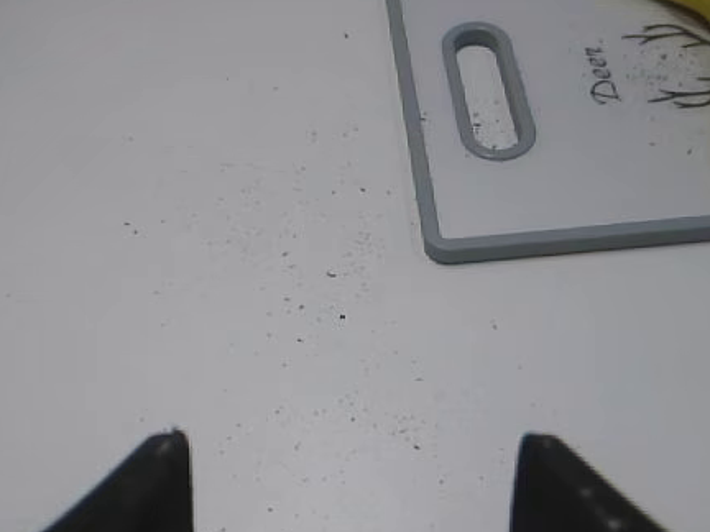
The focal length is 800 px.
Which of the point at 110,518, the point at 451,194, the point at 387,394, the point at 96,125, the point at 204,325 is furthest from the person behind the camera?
the point at 96,125

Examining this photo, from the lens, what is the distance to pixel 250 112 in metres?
0.466

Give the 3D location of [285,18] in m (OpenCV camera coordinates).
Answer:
(-0.044, -0.156, 0.512)

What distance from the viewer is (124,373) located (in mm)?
371

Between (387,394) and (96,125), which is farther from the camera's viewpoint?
(96,125)

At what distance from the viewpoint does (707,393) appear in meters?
0.351

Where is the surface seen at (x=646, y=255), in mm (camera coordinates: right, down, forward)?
(141, -5, 395)

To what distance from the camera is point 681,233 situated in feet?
1.293

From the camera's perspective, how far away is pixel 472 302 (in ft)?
1.259

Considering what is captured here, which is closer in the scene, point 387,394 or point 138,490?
point 138,490

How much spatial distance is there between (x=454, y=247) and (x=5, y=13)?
0.347 m

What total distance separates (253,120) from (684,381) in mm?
264

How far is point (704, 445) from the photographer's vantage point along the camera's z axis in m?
0.338

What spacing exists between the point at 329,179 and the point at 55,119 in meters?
0.171

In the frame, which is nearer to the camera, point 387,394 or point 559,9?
point 387,394

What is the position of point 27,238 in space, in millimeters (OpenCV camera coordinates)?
(-171, -14, 420)

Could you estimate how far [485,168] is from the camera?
424mm

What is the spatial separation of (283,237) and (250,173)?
0.049m

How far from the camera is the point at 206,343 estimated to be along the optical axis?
0.378 m

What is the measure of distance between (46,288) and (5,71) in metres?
0.174

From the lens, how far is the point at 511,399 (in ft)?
1.160

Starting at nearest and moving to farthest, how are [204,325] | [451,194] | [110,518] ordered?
1. [110,518]
2. [204,325]
3. [451,194]
